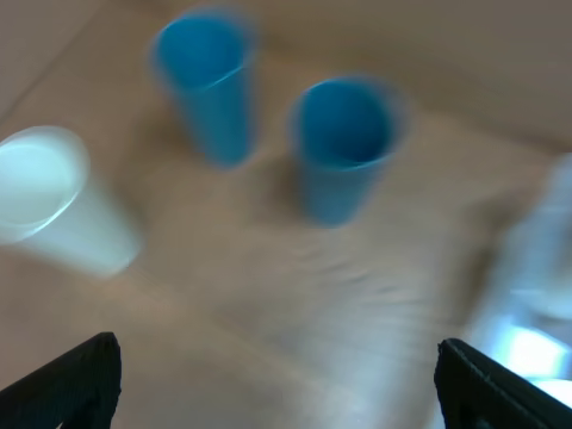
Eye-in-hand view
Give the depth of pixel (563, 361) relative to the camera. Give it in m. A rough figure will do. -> 0.40 m
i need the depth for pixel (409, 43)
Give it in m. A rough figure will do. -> 0.45 m
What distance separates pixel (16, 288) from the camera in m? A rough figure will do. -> 0.44 m
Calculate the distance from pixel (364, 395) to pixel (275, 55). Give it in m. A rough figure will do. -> 0.46 m
